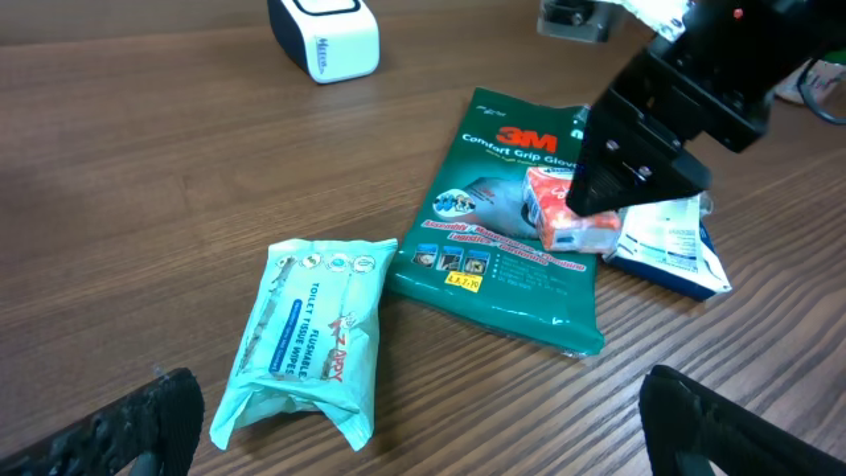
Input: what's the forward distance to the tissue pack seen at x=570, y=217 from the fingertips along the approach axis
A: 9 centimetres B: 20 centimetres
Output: B
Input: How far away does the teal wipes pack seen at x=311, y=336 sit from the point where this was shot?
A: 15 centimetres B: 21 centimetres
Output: B
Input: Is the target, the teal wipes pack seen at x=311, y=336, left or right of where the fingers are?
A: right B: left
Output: B
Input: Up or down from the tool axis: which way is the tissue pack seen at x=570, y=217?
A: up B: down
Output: B
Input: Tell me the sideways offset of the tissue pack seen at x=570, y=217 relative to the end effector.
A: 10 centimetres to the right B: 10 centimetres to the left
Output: A
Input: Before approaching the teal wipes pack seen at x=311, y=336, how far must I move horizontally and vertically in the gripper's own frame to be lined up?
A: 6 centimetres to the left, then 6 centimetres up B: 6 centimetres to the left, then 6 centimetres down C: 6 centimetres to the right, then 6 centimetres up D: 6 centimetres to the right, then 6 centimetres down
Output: B
